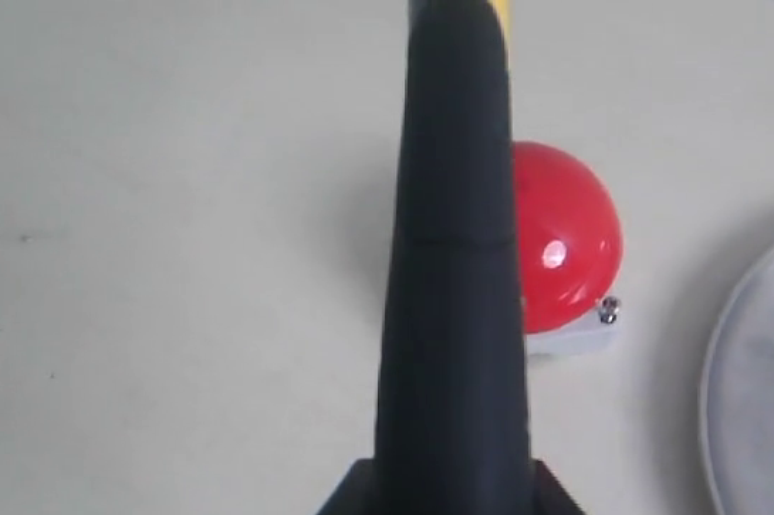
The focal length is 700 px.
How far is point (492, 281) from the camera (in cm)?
9.6
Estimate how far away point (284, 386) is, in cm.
32.6
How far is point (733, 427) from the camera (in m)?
0.280
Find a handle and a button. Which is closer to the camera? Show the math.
Handle: pixel (455, 284), depth ~ 9.4 cm
Button: pixel (570, 248), depth ~ 26.2 cm
Compare the depths: 9.4 < 26.2
Answer: handle
